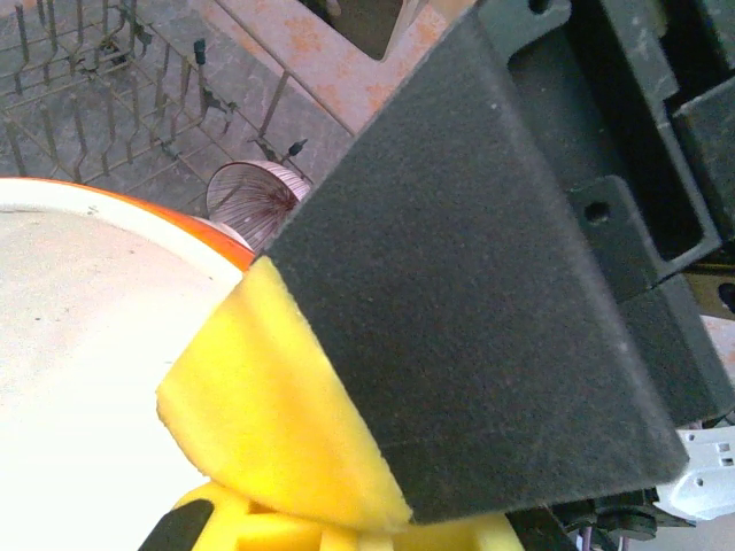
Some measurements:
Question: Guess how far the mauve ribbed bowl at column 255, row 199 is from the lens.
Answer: About 41.8 cm

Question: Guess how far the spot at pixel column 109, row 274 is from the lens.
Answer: About 9.9 cm

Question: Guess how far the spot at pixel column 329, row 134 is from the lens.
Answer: About 60.4 cm

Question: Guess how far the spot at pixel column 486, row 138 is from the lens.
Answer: About 4.2 cm

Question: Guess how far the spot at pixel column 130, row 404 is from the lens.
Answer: About 11.3 cm

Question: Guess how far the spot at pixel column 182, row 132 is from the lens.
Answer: About 49.9 cm

